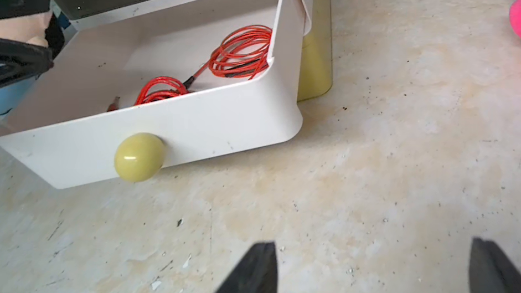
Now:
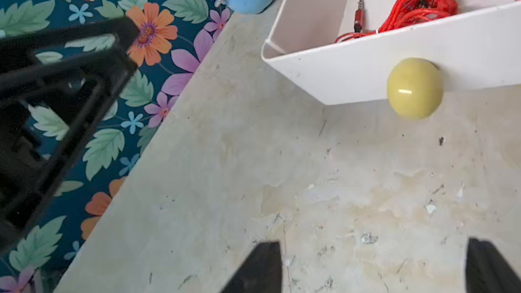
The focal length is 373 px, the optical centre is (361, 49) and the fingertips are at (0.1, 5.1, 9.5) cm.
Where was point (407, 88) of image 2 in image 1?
[132, 155]
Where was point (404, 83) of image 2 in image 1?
[130, 150]
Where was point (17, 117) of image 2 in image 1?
out of view
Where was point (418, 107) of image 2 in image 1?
[139, 170]
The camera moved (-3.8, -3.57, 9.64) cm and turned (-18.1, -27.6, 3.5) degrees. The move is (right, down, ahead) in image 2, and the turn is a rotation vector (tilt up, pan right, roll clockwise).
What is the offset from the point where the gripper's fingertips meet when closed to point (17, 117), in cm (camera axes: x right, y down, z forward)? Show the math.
In image 1: out of view, so can't triangulate
Depth by eye ~ 16.6 cm
Right of the camera ~ -15.4 cm
Down from the camera ~ 2.8 cm
From the fingertips = (right, down, depth) - fingertips = (-15.4, 2.8, 16.6) - (0.1, 5.1, 9.5) = (-15.5, -2.3, 7.1) cm
Would closing now pinch that exact spot? no
